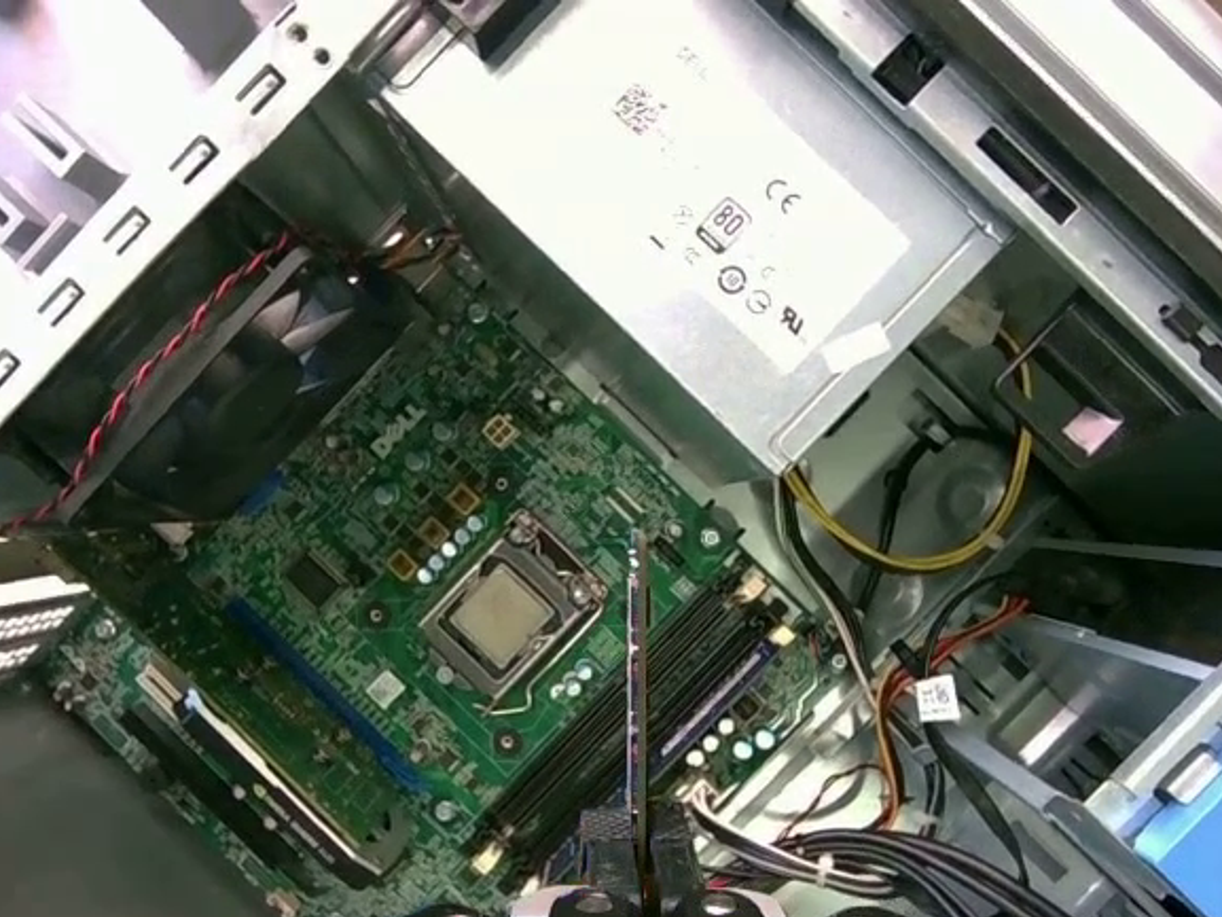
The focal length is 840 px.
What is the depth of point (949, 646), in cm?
30.2
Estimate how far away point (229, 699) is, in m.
0.284
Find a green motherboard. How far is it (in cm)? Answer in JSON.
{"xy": [394, 634], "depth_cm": 34.6}
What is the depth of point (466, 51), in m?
0.202
